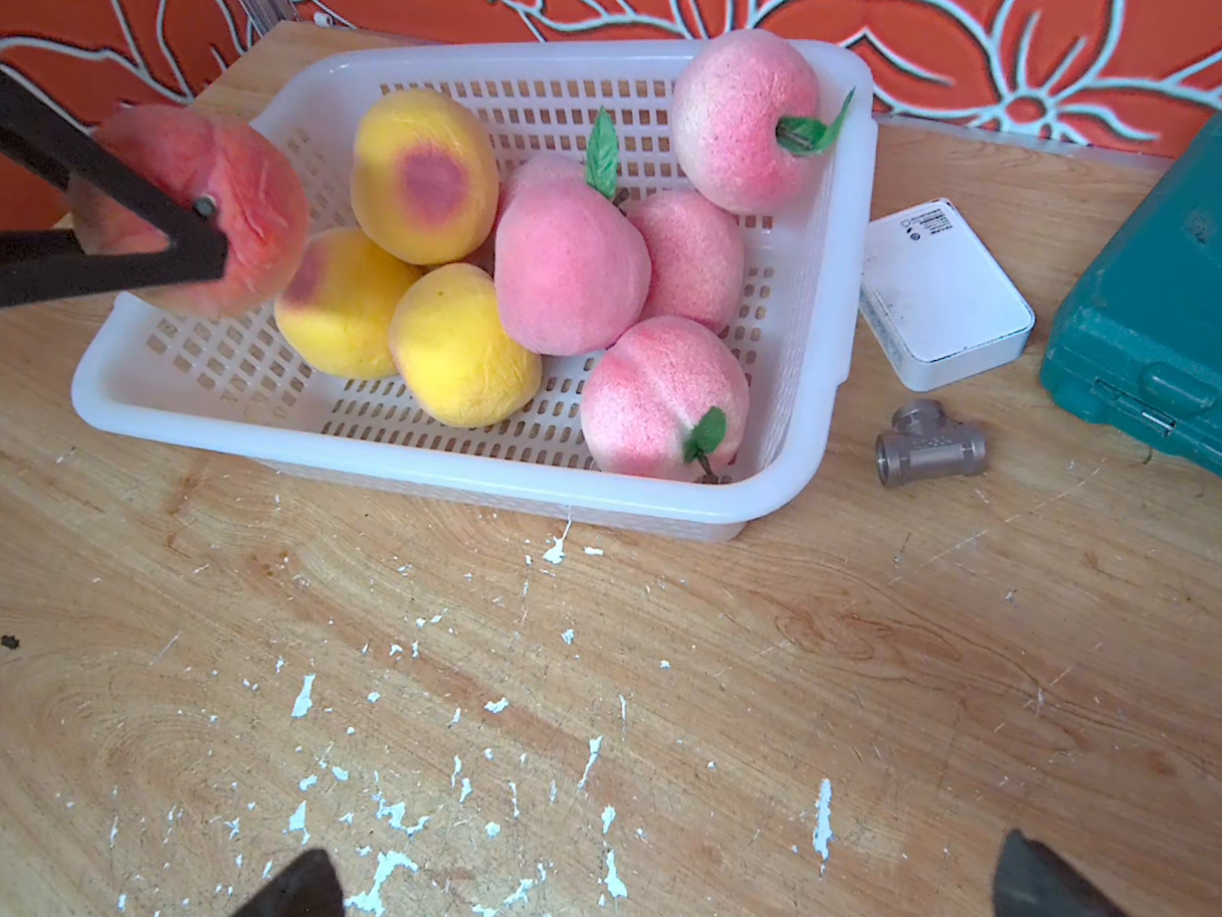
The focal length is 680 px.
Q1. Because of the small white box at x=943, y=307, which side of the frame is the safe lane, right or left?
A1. left

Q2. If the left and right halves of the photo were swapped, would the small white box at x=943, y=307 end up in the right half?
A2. no

